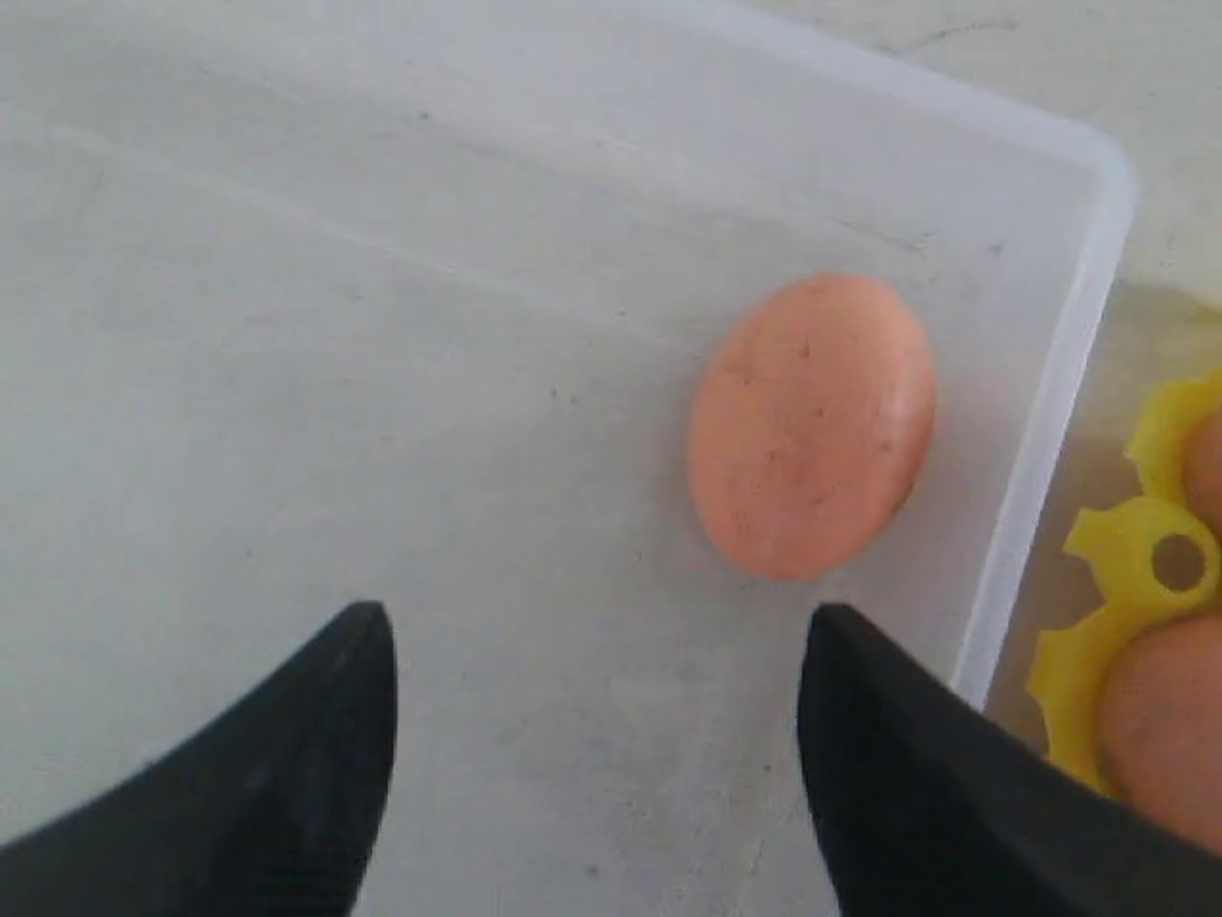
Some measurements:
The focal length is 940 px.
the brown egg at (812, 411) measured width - 0.040m
